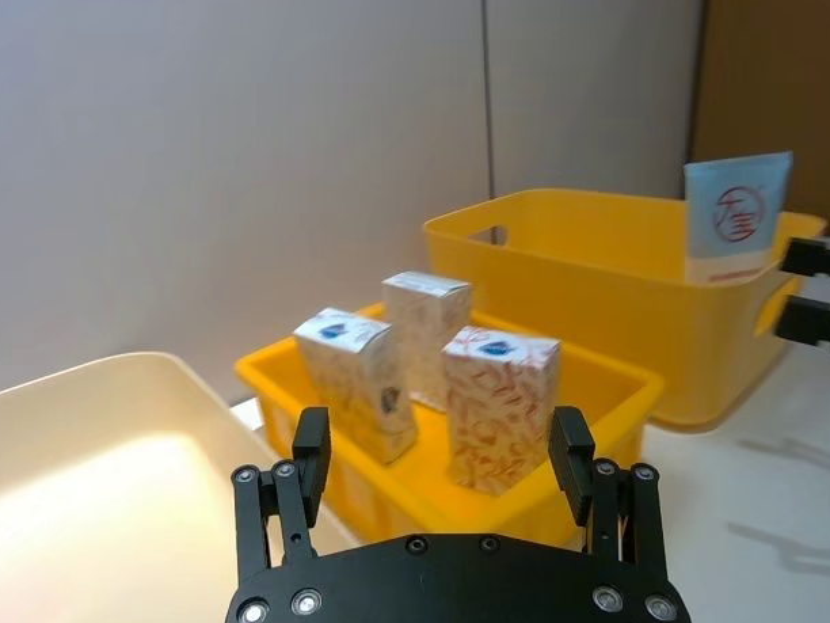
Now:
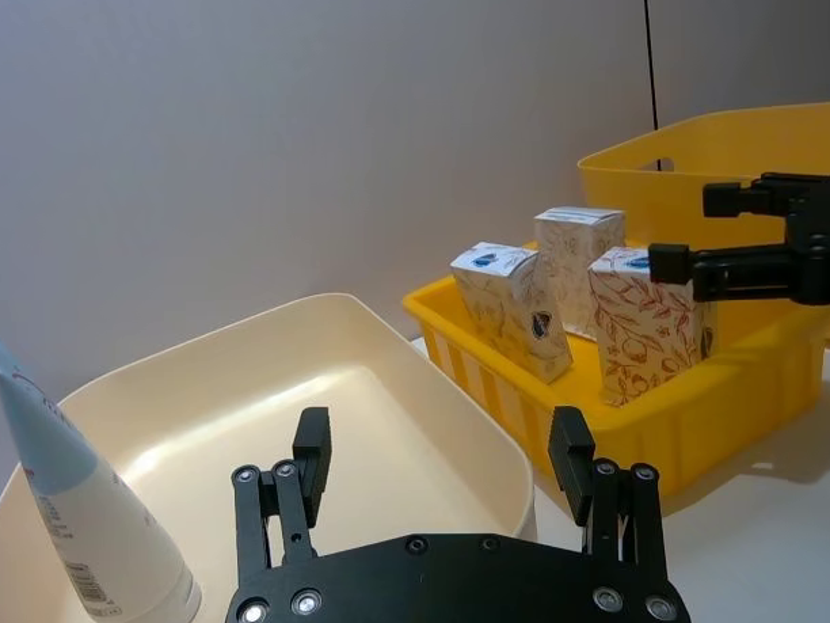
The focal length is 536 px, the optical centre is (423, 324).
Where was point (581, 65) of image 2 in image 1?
[429, 131]
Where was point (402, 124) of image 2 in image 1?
[243, 167]
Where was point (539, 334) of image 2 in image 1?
[387, 410]
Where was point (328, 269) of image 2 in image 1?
[146, 322]
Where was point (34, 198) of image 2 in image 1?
out of view
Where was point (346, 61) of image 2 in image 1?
[182, 92]
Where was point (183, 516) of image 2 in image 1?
out of view
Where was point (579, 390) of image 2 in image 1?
[425, 465]
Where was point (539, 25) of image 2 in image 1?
[392, 86]
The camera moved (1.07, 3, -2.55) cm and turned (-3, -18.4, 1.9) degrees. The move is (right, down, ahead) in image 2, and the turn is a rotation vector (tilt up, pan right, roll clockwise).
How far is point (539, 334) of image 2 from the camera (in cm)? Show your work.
Match in image 1: (387, 410)
Lens distortion: small
With the camera's turn undone = (387, 410) rotated by (3, 18.4, -1.9) degrees = (564, 382)
Disparity in y = 382 - 334 = 48 px
Pixels from centre = 382 - 324 = 58 px
Depth = (focal length * move down - pixels from centre * move ahead) / disparity = (536 * 3 - 58 * (-2.55)) / 48 = (1608 - (-147.9)) / 48 = 1755.9 / 48 = 36.6 cm
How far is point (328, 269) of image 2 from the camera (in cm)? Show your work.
Match in image 1: (146, 322)
Lens distortion: small
With the camera's turn undone = (146, 322) rotated by (3, 18.4, -1.9) degrees = (338, 301)
Disparity in y = 301 - 269 = 32 px
Pixels from centre = 301 - 324 = -23 px
Depth = (focal length * move down - pixels from centre * move ahead) / disparity = (536 * 3 - (-23) * (-2.55)) / 32 = (1608 - 58.65) / 32 = 1549.35 / 32 = 48.4 cm
